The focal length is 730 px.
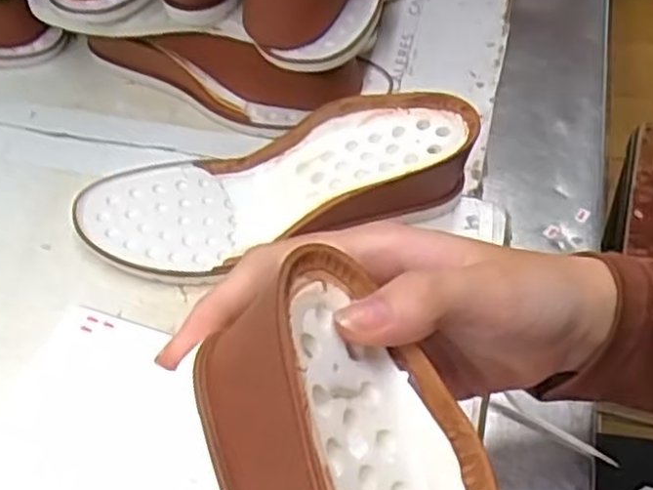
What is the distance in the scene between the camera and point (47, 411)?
0.403 meters

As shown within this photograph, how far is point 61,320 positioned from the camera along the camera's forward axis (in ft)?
1.434

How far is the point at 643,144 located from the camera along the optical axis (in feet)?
2.841

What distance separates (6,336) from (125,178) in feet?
0.422

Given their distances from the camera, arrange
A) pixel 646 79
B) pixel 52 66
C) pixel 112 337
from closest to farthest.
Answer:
pixel 112 337
pixel 52 66
pixel 646 79

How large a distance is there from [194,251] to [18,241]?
0.121 metres

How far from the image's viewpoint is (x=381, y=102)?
0.458 metres

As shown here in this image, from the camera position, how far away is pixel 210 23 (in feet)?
1.666

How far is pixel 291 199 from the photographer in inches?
18.09

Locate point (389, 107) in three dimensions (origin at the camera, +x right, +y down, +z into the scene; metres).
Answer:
(0.040, -0.086, 0.461)

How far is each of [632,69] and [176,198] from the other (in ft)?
4.933

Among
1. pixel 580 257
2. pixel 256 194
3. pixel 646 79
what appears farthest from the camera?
pixel 646 79

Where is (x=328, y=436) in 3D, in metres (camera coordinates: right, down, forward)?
(0.001, 0.053, 0.200)

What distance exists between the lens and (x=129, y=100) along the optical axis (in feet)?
1.843

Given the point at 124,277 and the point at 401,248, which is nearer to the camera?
the point at 401,248

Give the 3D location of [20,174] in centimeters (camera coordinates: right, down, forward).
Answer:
(-21.7, -5.0, 51.6)

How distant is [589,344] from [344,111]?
226 mm

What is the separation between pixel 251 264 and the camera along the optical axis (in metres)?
0.255

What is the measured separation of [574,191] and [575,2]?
9.62 inches

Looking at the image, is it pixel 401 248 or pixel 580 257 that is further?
pixel 580 257

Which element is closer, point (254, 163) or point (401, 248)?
point (401, 248)

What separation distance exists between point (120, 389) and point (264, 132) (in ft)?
0.709

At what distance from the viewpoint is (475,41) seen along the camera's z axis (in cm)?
59.1
